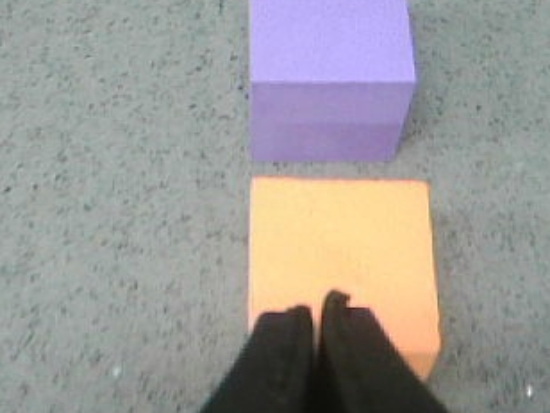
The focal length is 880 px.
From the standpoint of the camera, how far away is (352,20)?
0.32 metres

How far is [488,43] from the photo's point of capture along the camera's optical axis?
1.291 feet

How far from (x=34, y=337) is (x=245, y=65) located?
143mm

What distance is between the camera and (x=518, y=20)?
40.0cm

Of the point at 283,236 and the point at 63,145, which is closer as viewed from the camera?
the point at 283,236

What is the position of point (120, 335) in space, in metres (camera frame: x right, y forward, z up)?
(-0.057, 0.329, -0.047)

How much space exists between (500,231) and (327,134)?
8.1cm

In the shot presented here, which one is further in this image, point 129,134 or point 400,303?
point 129,134

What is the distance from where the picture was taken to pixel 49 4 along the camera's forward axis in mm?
396

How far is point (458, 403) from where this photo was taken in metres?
0.32

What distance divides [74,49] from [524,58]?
0.20m

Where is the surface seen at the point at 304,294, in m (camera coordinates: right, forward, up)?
(0.009, 0.269, -0.027)

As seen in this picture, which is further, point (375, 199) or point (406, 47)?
point (406, 47)

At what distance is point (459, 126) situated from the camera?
1.224 feet

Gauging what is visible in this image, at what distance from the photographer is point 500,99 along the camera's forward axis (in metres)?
0.38

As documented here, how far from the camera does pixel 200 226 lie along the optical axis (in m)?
0.35

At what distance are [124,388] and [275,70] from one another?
125mm

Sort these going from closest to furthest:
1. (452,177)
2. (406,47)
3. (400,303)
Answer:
(400,303) < (406,47) < (452,177)

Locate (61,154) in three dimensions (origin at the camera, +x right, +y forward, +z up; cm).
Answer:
(-8.7, 36.2, 2.1)

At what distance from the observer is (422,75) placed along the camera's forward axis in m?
0.39

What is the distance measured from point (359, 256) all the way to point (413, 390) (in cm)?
18.7

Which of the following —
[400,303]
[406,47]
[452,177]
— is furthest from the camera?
[452,177]
